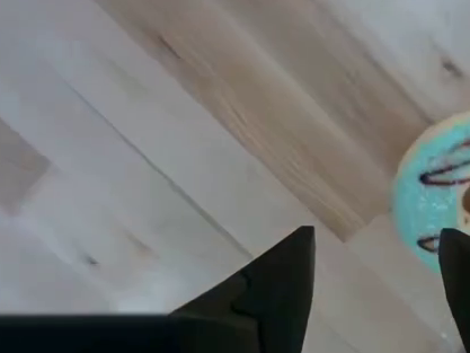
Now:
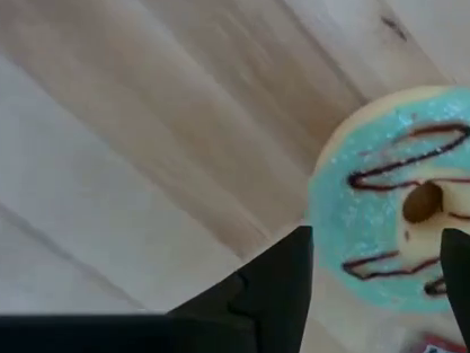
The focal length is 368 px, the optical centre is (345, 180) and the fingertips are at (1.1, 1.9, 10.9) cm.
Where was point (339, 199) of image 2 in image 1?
[414, 192]
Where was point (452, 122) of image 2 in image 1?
out of view
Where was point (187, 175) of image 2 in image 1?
[305, 179]
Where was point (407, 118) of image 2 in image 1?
[461, 133]
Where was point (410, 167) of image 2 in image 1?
[464, 168]
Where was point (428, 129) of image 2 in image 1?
out of view
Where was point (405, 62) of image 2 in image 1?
[461, 93]
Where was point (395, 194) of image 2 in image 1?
[454, 188]
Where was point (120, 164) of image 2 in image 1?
[260, 170]
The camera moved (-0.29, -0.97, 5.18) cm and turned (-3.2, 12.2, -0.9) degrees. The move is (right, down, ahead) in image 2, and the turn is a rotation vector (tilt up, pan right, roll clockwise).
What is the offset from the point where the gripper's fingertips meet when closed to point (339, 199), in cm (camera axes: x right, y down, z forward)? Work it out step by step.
Same point in image 1: (414, 192)
Lens distortion: small
With the camera's turn undone = (414, 192) rotated by (3.2, -12.2, 0.9) degrees = (335, 172)
Parallax in y = 172 − 199 = -27 px
Pixels from centre = 172 − 180 = -8 px
Depth = (focal length × move down − pixels from centre × move ahead) ÷ parallax = (368 × (-0.97) − (-8) × 5.18) ÷ (-27) = (-356.96 − (-41.44)) ÷ (-27) = -315.52 ÷ (-27) = 11.7 cm
Right of the camera = (x − centre x) × depth ÷ focal length = (339 − 345) × 11.7 ÷ 368 = -0.2 cm
Down from the camera = (y − centre y) × depth ÷ focal length = (199 − 180) × 11.7 ÷ 368 = 0.6 cm
From the fingertips = (right, down, depth) − fingertips = (-0.2, 0.6, 11.7) − (1.1, 1.9, 10.9) = (-1.3, -1.3, 0.8) cm
Between the fingers? maybe
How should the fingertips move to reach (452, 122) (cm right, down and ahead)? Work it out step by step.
Same point in image 1: out of view, so can't triangulate
Depth by eye ≈ 11.3 cm
Right of the camera = (x − centre x) × depth ÷ focal length = (452 − 345) × 11.3 ÷ 368 = 3.3 cm
Down from the camera = (y − centre y) × depth ÷ focal length = (122 − 180) × 11.3 ÷ 368 = -1.8 cm
From the fingertips = (right, down, depth) − fingertips = (3.3, -1.8, 11.3) − (1.1, 1.9, 10.9) = (2.2, -3.7, 0.4) cm
Between the fingers? no
